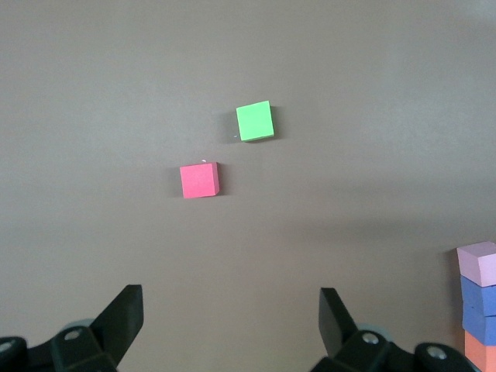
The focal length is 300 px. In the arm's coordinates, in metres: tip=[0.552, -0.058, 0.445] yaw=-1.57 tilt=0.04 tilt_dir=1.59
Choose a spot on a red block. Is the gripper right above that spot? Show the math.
Red block: pixel (198, 177)
Spot straight below the gripper: (254, 200)
Error right in the picture ≈ -0.100 m
Error up in the picture ≈ 0.049 m
Picture right, in the arm's axes = (cos(yaw), sin(yaw)) = (cos(-1.57), sin(-1.57)) = (0.001, -1.000)
Picture up, in the arm's axes = (-sin(yaw), cos(yaw)) = (1.000, 0.001)
Move = error right × picture right + error up × picture up = -0.100 × (0.001, -1.000) + 0.049 × (1.000, 0.001) = (0.049, 0.100) m
Target = tip + move = (0.552, -0.058) + (0.049, 0.100) = (0.601, 0.042) m
Length of the move = √(0.049² + 0.100²) = 0.111 m
Lined up (within 0.02 m)? 0.111 ≥ 0.02, so no
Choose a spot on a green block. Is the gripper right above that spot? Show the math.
Green block: pixel (253, 116)
Spot straight below the gripper: (254, 200)
Error right in the picture ≈ 0.004 m
Error up in the picture ≈ 0.157 m
Picture right, in the arm's axes = (cos(yaw), sin(yaw)) = (cos(-1.57), sin(-1.57)) = (0.001, -1.000)
Picture up, in the arm's axes = (-sin(yaw), cos(yaw)) = (1.000, 0.001)
Move = error right × picture right + error up × picture up = 0.004 × (0.001, -1.000) + 0.157 × (1.000, 0.001) = (0.157, -0.004) m
Target = tip + move = (0.552, -0.058) + (0.157, -0.004) = (0.709, -0.062) m
Length of the move = √(0.157² + (-0.004)²) = 0.157 m
Lined up (within 0.02 m)? 0.157 ≥ 0.02, so no
